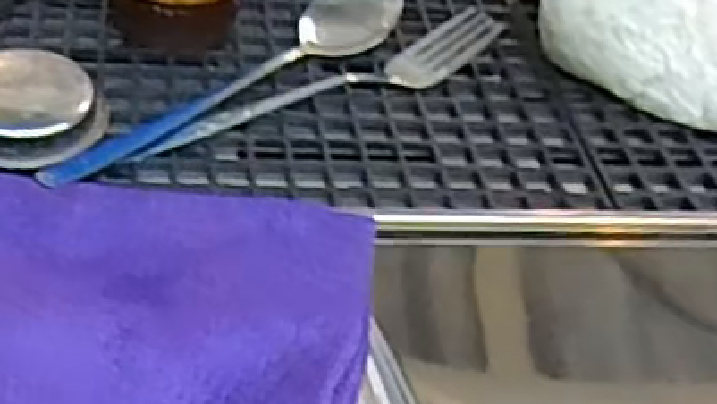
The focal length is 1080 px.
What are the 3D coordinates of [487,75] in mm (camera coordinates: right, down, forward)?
(58, -57, 500)

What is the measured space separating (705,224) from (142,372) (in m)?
0.233

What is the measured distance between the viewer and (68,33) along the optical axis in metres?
0.475

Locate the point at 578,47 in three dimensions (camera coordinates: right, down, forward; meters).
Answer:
(0.095, -0.067, 0.485)

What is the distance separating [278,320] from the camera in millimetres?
346

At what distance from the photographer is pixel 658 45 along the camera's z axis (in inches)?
18.62

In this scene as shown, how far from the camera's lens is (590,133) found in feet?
1.563

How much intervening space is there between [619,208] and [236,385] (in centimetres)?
18.3

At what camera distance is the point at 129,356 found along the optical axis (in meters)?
0.332

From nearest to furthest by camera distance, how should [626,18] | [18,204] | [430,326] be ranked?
1. [18,204]
2. [626,18]
3. [430,326]

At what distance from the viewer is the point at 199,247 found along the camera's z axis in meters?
0.371

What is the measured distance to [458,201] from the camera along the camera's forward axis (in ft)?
1.407

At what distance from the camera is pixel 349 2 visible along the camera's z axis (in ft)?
1.612

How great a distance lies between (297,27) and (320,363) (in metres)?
0.213

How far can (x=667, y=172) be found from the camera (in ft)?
1.514

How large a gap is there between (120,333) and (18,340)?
0.032 m

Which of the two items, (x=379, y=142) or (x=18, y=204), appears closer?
(x=18, y=204)

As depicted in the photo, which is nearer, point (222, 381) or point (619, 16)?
point (222, 381)

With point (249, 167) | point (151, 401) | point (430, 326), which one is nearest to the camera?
point (151, 401)

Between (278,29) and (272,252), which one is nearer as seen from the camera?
(272,252)

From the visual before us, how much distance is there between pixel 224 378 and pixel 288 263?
0.052 meters

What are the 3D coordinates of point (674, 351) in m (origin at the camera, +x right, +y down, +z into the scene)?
(0.294, 0.140, 1.064)
